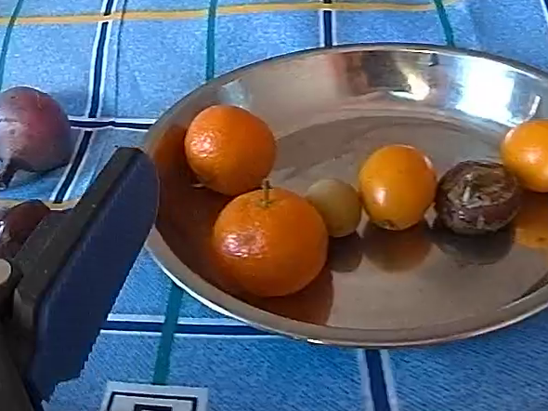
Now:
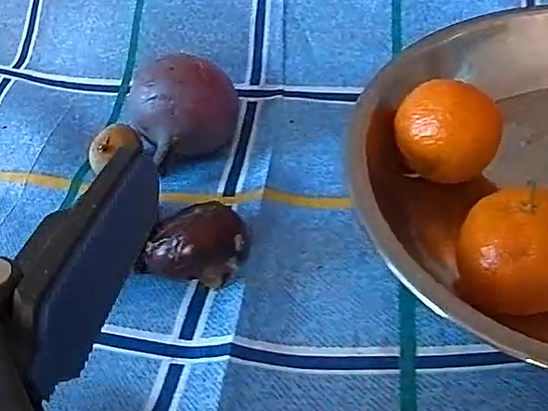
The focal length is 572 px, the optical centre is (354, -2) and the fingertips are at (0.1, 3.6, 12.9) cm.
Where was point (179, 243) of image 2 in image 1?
[1, 228]
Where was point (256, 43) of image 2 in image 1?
[95, 82]
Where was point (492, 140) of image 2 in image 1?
[266, 156]
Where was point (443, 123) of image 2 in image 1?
[214, 140]
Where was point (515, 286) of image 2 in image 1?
[249, 270]
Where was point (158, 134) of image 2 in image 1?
[3, 152]
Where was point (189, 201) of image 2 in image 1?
[18, 204]
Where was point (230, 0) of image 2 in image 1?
[76, 46]
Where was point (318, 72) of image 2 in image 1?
[143, 106]
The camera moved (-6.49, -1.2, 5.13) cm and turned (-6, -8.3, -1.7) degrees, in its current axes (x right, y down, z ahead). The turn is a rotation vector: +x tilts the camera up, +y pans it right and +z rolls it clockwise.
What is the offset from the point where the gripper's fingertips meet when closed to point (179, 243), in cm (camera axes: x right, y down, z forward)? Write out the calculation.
Match in image 1: (1, 228)
Lens distortion: too large to triangulate
Depth: about 17.9 cm
Right of the camera: about -6.1 cm
Down from the camera: about 8.5 cm
Offset = (right, down, depth) - fingertips = (-6.1, 8.5, 17.9) - (0.1, 3.6, 12.9) = (-6.2, 4.9, 5.0) cm
Between the fingers? no
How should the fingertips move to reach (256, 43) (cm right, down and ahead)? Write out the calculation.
Match in image 1: (95, 82)
Lens distortion: too large to triangulate
Depth: about 32.3 cm
Right of the camera = (x - centre x) * depth / focal length = (256 - 354) * 32.3 / 572 = -5.5 cm
Down from the camera = (y - centre y) * depth / focal length = (43 - (-2)) * 32.3 / 572 = 2.5 cm
Offset = (right, down, depth) - fingertips = (-5.5, 2.5, 32.3) - (0.1, 3.6, 12.9) = (-5.6, -1.1, 19.4) cm
Between the fingers? no
